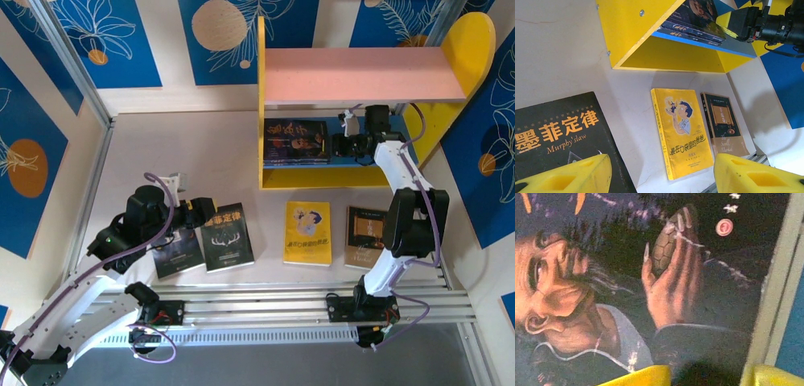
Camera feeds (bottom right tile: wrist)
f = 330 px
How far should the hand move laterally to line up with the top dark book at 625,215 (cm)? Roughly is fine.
Left 3 cm.
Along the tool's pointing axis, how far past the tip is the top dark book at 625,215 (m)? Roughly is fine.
0.04 m.
